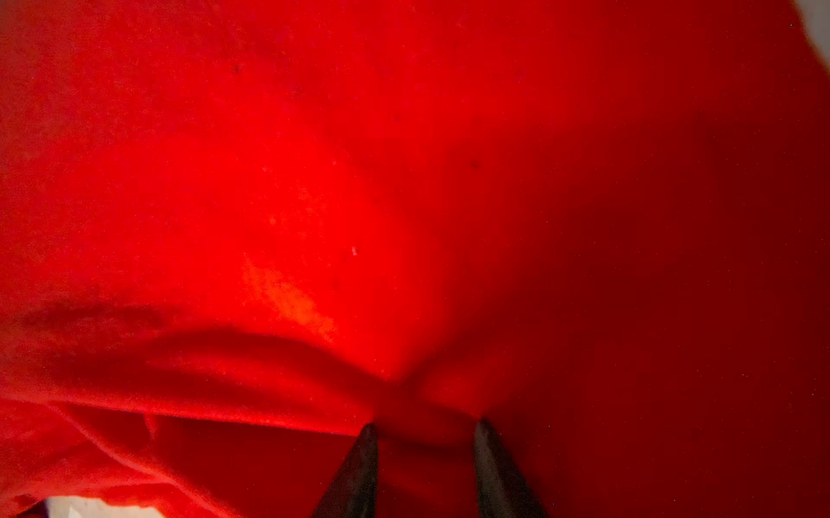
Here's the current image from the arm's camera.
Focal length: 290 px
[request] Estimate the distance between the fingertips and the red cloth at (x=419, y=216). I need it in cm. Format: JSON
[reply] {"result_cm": 6.5}
